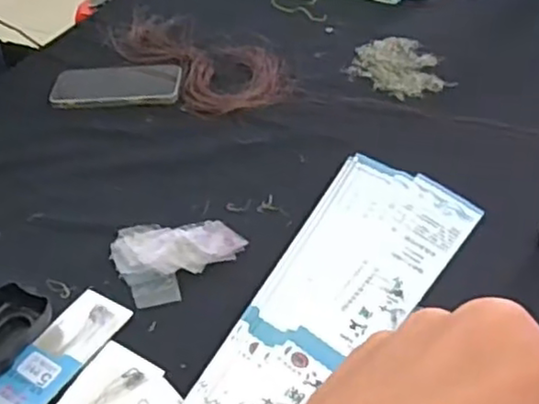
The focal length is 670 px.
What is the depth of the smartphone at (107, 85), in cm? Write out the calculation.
Edges: (51, 89), (180, 84)
Real span parallel to the image plane ≈ 15.3 cm
Apparent span = √((180 − 51)² + (89 − 84)²) = 129 px
Depth = focal length × real span ÷ apparent span = 670 × 15.3 ÷ 129 = 79.5 cm
